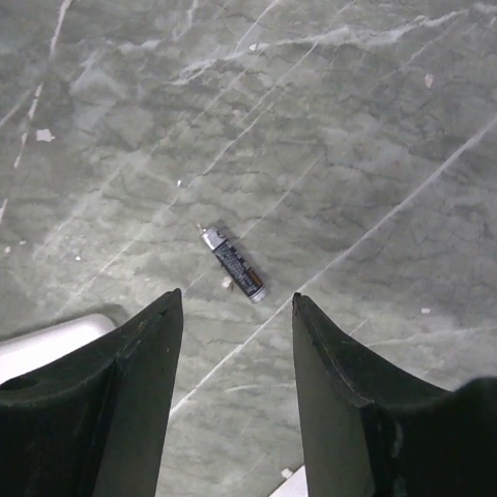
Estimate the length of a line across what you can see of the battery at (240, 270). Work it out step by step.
Actual size ≈ 4.2 cm
Edge pixels: (206, 228), (262, 298)
Size in pixels = sqrt((262 - 206)^2 + (298 - 228)^2) = 90 px
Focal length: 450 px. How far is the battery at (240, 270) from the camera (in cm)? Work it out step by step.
Depth = focal length * actual size / size in pixels = 450 * 4.2 / 90 = 21.0 cm
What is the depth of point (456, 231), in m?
0.21
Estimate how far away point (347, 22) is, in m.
0.19
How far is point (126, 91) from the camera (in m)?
0.20
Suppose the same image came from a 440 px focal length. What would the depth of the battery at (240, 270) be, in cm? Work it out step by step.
Depth = focal length * actual size / size in pixels = 440 * 4.2 / 90 = 20.5 cm
